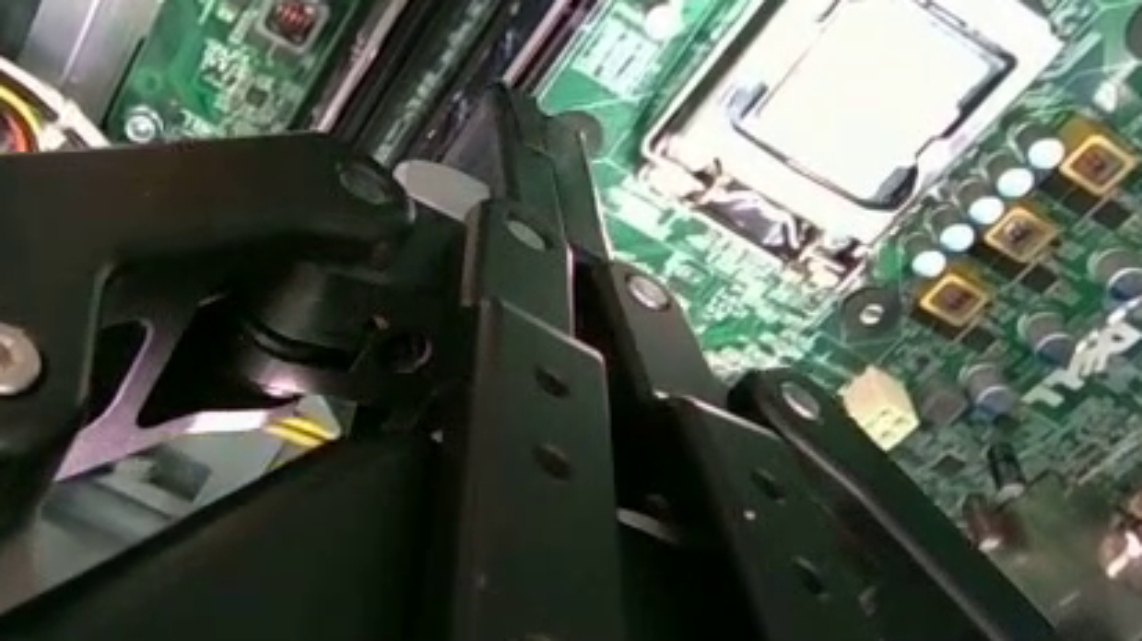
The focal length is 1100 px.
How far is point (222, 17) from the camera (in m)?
0.207
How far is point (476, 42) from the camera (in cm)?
19.8
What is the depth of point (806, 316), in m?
0.232
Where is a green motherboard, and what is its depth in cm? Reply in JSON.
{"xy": [949, 73], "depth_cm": 19.4}
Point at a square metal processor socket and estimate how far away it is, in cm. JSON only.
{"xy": [888, 48], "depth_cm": 19.3}
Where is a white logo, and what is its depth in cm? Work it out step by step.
Position in the image: (1115, 338)
Edge pixels: (1035, 403), (1130, 326)
Apparent size = √((1130 - 1035)² + (403 - 326)²) = 122 px
True size ≈ 2.5 cm
Depth = focal length × true size / apparent size = 1100 × 2.5 / 122 = 22.5 cm
